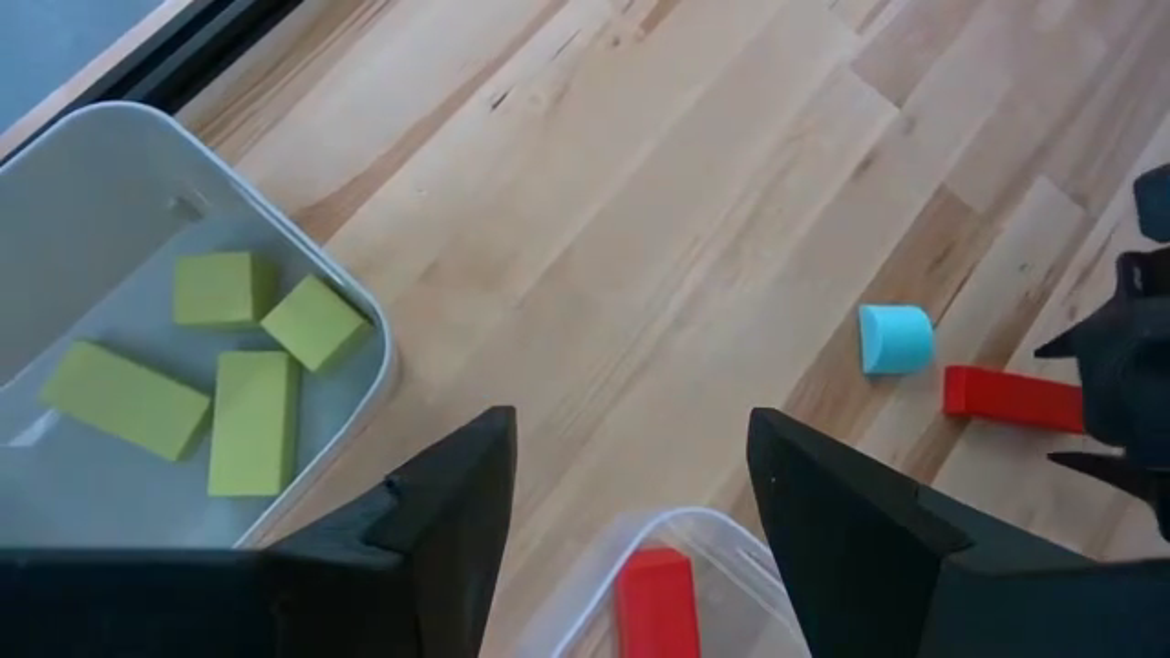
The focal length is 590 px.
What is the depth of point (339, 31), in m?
0.296
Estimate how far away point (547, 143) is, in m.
0.301
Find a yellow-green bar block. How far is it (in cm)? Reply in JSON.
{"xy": [315, 322], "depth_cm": 24.2}
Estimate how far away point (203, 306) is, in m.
0.239
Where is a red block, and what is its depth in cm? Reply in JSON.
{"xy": [655, 578], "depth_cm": 24.9}
